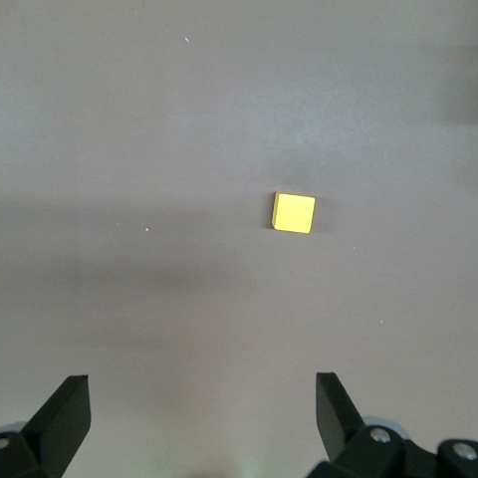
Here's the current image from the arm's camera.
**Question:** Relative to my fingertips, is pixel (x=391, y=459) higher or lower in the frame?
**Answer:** Lower.

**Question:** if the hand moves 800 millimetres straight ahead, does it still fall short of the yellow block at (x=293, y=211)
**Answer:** Nope.

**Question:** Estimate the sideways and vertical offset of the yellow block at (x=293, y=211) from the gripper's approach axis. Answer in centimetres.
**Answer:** right 10.3, up 5.6

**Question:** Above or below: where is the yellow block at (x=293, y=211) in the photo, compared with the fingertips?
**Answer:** Above.

